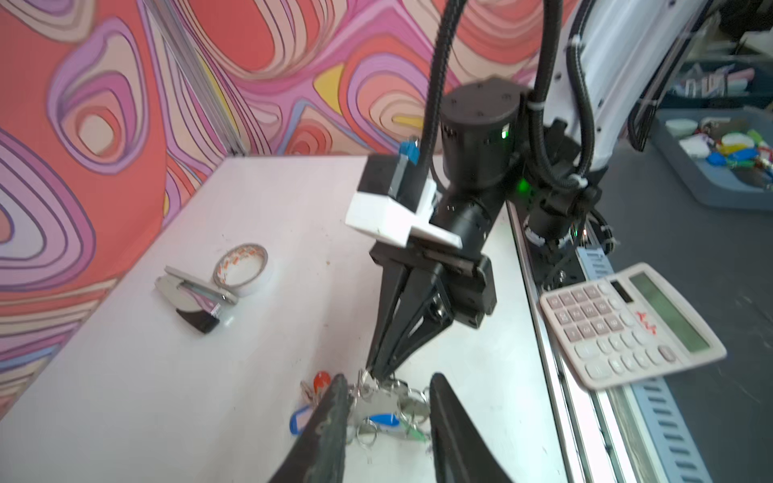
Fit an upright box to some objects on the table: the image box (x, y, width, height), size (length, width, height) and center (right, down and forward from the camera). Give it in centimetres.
1. tape roll: [213, 244, 56, 53]; [9.3, 8.6, 2.4]; [-24.3, 4.4, 46.7] cm

